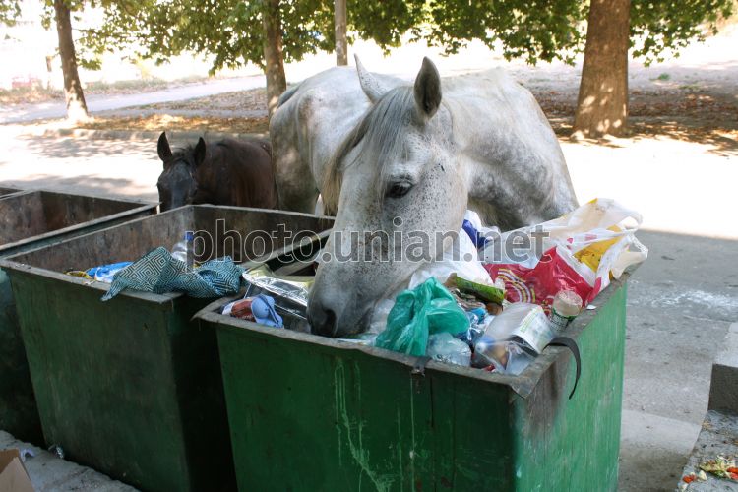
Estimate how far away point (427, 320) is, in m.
1.779
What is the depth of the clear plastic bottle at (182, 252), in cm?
349.4
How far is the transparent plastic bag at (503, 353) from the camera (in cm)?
171.9
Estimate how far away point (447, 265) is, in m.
2.311
